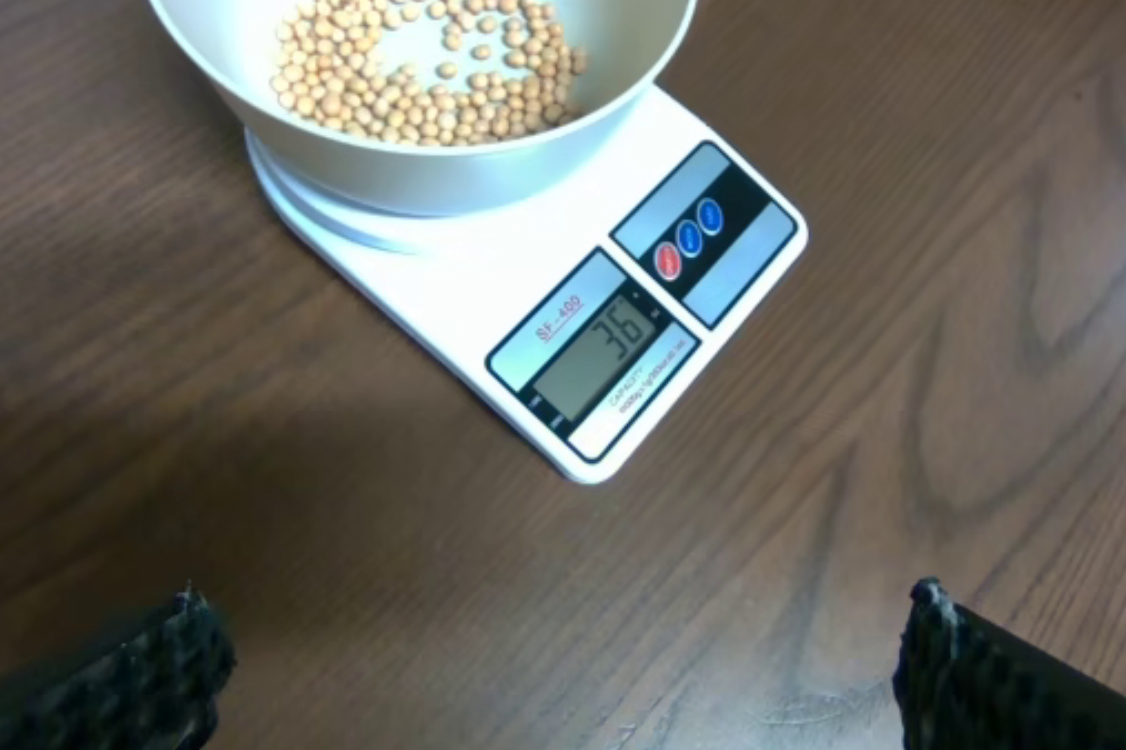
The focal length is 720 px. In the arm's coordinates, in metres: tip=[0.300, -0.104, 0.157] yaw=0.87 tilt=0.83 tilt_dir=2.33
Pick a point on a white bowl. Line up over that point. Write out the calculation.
White bowl: pixel (620, 18)
Spot straight below the gripper: (509, 654)
Error right in the image ≈ 0.028 m
Error up in the image ≈ 0.215 m
Image right, in the arm's axes = (cos(yaw), sin(yaw)) = (cos(0.87), sin(0.87)) = (0.645, 0.764)
Image up, in the arm's axes = (-sin(yaw), cos(yaw)) = (-0.764, 0.645)
Move = error right × image right + error up × image up = 0.028 × (0.645, 0.764) + 0.215 × (-0.764, 0.645) = (-0.146, 0.160) m
Goal = tip + move = (0.300, -0.104) + (-0.146, 0.160) = (0.154, 0.056) m
Length of the move = √((-0.146)² + 0.160²) = 0.217 m
Lined up before moving (within 0.02 m)? 0.217 ≥ 0.02, so no
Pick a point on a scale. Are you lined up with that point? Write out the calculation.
Scale: pixel (576, 294)
Spot straight below the gripper: (509, 654)
Error right in the image ≈ 0.019 m
Error up in the image ≈ 0.128 m
Image right, in the arm's axes = (cos(yaw), sin(yaw)) = (cos(0.87), sin(0.87)) = (0.645, 0.764)
Image up, in the arm's axes = (-sin(yaw), cos(yaw)) = (-0.764, 0.645)
Move = error right × image right + error up × image up = 0.019 × (0.645, 0.764) + 0.128 × (-0.764, 0.645) = (-0.086, 0.097) m
Goal = tip + move = (0.300, -0.104) + (-0.086, 0.097) = (0.214, -0.007) m
Length of the move = √((-0.086)² + 0.097²) = 0.130 m
Lined up (within 0.02 m)? 0.130 ≥ 0.02, so no
